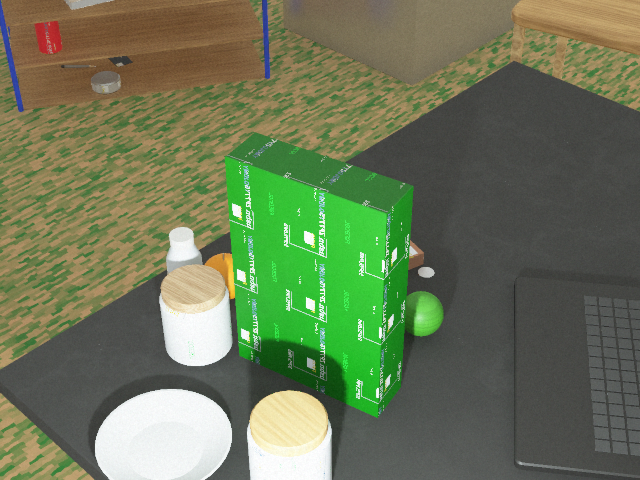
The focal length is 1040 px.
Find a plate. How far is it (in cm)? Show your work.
Pixel: (164, 437)
Opposite edges: (97, 434), (231, 434)
Apparent size = 231 − 97 = 134 px
Real size ≈ 15.1 cm
Depth = focal length × real size / apparent size = 1040 × 15.1 / 134 = 117.2 cm
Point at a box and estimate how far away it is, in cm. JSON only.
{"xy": [319, 269], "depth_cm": 112.4}
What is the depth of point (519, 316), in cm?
133.0
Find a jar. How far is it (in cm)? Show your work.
Pixel: (289, 438)
Opposite edges: (247, 435), (330, 435)
Apparent size = 330 − 247 = 83 px
Real size ≈ 8.5 cm
Depth = focal length × real size / apparent size = 1040 × 8.5 / 83 = 106.5 cm
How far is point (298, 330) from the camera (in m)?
1.201
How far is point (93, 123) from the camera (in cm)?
293.6
